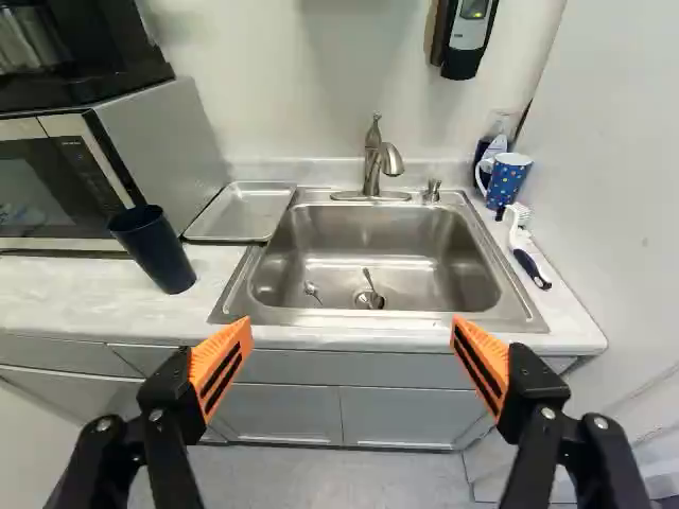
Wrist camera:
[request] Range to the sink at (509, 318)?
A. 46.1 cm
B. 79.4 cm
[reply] A.
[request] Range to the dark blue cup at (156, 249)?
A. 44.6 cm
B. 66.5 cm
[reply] A.
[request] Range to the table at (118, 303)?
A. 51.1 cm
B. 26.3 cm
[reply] A.
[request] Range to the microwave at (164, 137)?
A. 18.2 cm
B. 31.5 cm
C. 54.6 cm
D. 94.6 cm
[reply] C.
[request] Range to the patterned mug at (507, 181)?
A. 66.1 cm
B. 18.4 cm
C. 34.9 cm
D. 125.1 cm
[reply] A.
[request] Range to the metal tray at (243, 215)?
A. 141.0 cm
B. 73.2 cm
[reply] B.
